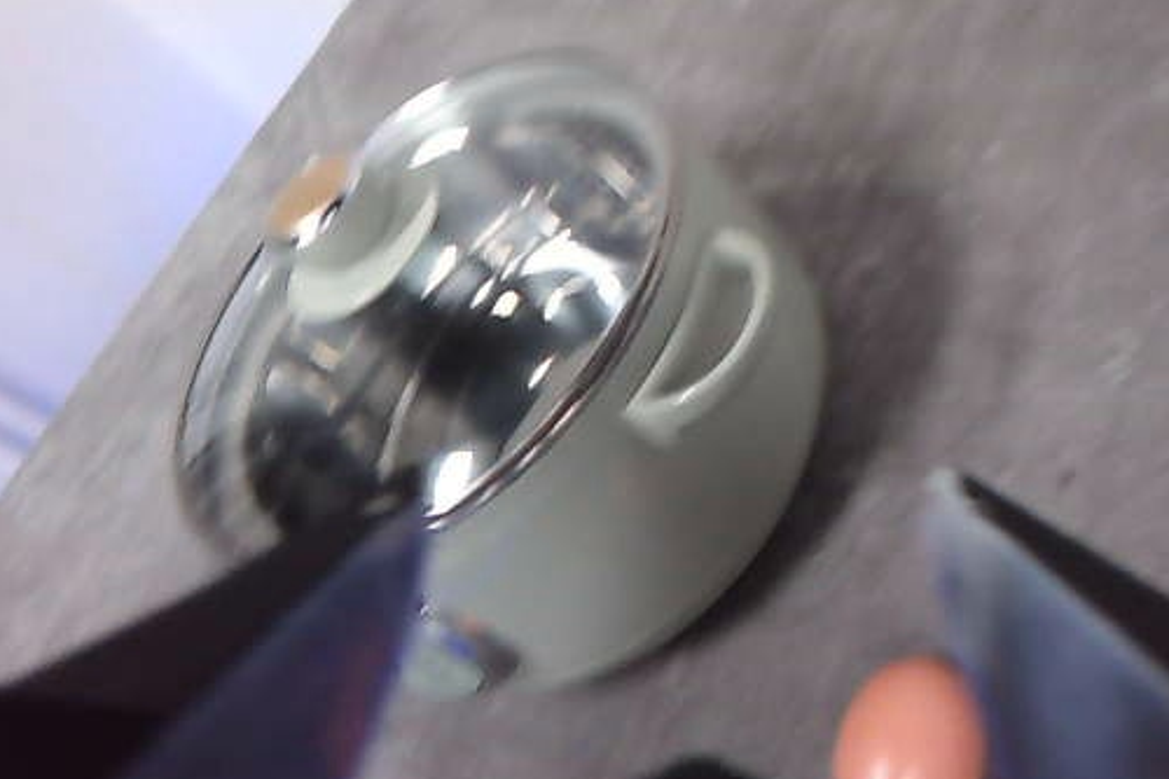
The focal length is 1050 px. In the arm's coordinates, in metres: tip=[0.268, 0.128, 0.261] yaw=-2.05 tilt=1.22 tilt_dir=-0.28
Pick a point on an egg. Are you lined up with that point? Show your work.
Egg: pixel (910, 754)
Going straight down, the gripper lands: below the image
Gap right in the image: about -0.036 m
Gap up in the image: about 0.052 m
Image right, in the arm's axes = (cos(yaw), sin(yaw)) = (cos(-2.05), sin(-2.05)) = (-0.461, -0.887)
Image up, in the arm's axes = (-sin(yaw), cos(yaw)) = (0.887, -0.461)
Move = gap right * image right + gap up * image up = -0.036 * (-0.461, -0.887) + 0.052 * (0.887, -0.461) = (0.063, 0.008) m
New position = tip + move = (0.268, 0.128) + (0.063, 0.008) = (0.331, 0.136) m
Length of the move = sqrt(0.063^2 + 0.008^2) = 0.064 m
Lined up (within 0.02 m)? 0.064 >= 0.02, so no
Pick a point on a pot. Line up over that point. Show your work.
Pot: pixel (616, 431)
Going straight down, the gripper lands: below the image
Gap right in the image: about -0.088 m
Gap up in the image: about 0.127 m
Image right, in the arm's axes = (cos(yaw), sin(yaw)) = (cos(-2.05), sin(-2.05)) = (-0.461, -0.887)
Image up, in the arm's axes = (-sin(yaw), cos(yaw)) = (0.887, -0.461)
Move = gap right * image right + gap up * image up = -0.088 * (-0.461, -0.887) + 0.127 * (0.887, -0.461) = (0.153, 0.020) m
New position = tip + move = (0.268, 0.128) + (0.153, 0.020) = (0.421, 0.148) m
Length of the move = sqrt(0.153^2 + 0.020^2) = 0.154 m
Lined up before moving (within 0.02 m)? 0.154 >= 0.02, so no
